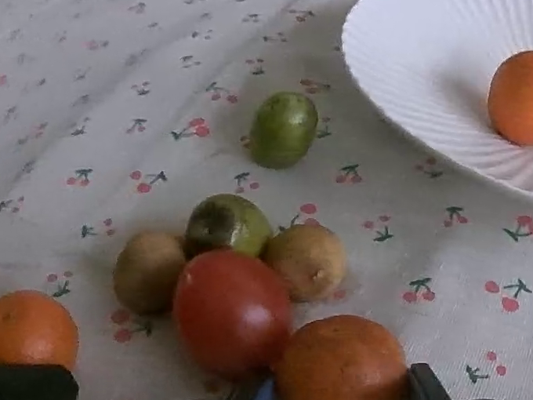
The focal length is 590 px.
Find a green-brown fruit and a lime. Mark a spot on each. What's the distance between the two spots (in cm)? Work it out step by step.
Green-brown fruit: at (227, 224), depth: about 18.8 cm
Lime: at (282, 130), depth: about 23.4 cm
Gap in the image plane: about 4.1 cm
Depth gap = 23.4 - 18.8 = 4.6 cm
Distance = sqrt(gap in the image plane^2 + depth gap^2) = sqrt(4.1^2 + 4.6^2) = 6.2 cm
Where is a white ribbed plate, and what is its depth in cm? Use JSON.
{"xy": [422, 49], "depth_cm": 28.0}
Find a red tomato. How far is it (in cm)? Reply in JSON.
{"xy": [231, 313], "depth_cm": 16.3}
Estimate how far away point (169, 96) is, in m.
0.284
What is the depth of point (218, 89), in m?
0.286
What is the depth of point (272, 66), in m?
0.304
